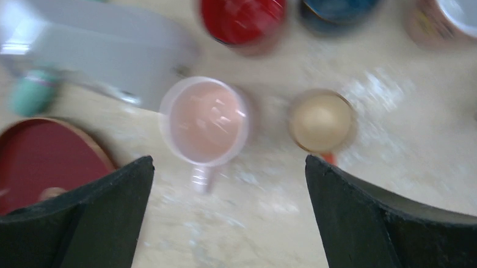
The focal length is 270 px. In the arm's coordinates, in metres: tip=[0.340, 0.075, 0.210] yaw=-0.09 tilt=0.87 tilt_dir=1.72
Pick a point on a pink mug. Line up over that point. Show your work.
Pink mug: pixel (206, 111)
Spot straight below the gripper: (268, 152)
Gap right in the image: about -0.061 m
Gap up in the image: about 0.048 m
Image right, in the arm's axes = (cos(yaw), sin(yaw)) = (cos(-0.09), sin(-0.09)) = (0.996, -0.090)
Image up, in the arm's axes = (-sin(yaw), cos(yaw)) = (0.090, 0.996)
Move = gap right * image right + gap up * image up = -0.061 * (0.996, -0.090) + 0.048 * (0.090, 0.996) = (-0.056, 0.053) m
Goal = tip + move = (0.340, 0.075) + (-0.056, 0.053) = (0.284, 0.128) m
Distance to move = sqrt((-0.056)^2 + 0.053^2) = 0.077 m
Lined up to begin with (within 0.02 m)? 0.077 >= 0.02, so no
